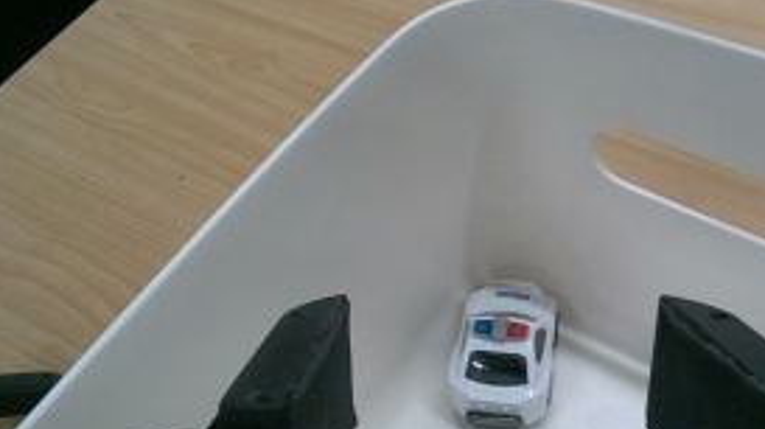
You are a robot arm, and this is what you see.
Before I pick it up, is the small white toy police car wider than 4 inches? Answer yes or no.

No.

